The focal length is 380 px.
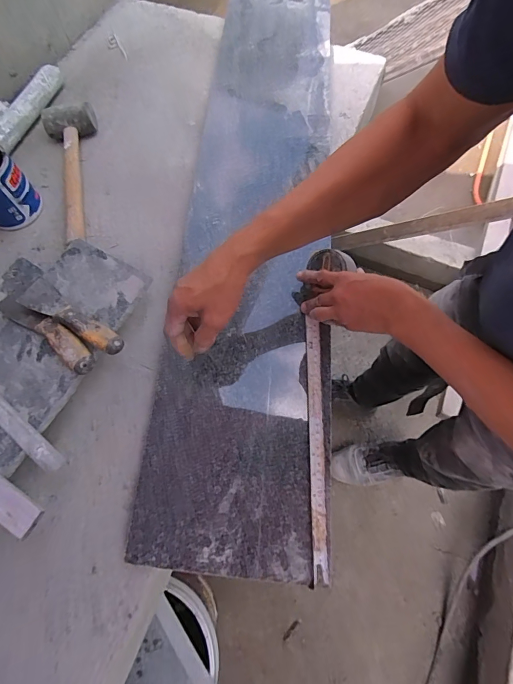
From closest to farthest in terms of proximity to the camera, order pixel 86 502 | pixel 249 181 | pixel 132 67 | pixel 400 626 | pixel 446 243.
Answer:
pixel 86 502, pixel 249 181, pixel 132 67, pixel 400 626, pixel 446 243

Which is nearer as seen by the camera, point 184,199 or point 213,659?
point 184,199

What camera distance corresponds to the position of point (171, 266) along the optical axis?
0.66 m

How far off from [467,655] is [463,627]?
0.190 feet

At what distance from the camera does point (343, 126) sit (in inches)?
30.23

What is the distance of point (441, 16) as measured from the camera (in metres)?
1.38

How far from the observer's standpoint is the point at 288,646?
3.842 feet

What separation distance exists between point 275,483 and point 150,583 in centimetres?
19.8

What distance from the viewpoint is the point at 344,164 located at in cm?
35.8

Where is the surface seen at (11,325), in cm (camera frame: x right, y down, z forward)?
(-35.4, -2.7, 53.2)

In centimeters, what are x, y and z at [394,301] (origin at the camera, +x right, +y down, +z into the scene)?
(16.9, -5.4, 46.7)

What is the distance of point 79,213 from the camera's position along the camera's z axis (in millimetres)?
672

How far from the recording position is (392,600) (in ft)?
3.95

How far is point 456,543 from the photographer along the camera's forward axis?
1236 mm

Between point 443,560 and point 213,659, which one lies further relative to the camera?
point 443,560

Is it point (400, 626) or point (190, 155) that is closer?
point (190, 155)

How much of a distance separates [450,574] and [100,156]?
1.46 metres

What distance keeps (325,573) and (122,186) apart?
72.2 centimetres

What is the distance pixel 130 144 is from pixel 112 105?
0.14m

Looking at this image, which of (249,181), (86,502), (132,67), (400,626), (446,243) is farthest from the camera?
(446,243)

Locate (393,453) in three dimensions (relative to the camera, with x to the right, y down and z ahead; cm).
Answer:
(40.1, 31.5, 117.6)

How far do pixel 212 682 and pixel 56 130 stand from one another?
3.856 ft

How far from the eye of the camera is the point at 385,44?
5.011 ft
